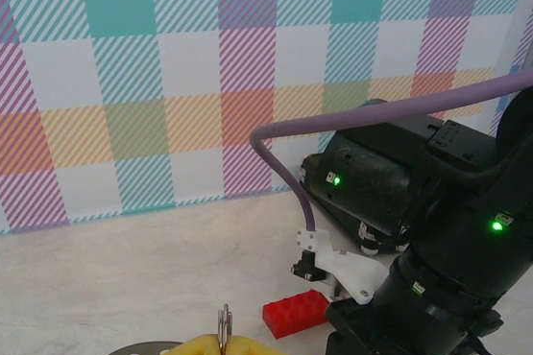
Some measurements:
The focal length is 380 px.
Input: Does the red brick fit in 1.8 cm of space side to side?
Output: Nope
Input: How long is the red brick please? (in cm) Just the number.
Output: 7.0
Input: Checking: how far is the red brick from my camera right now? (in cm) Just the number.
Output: 38.3
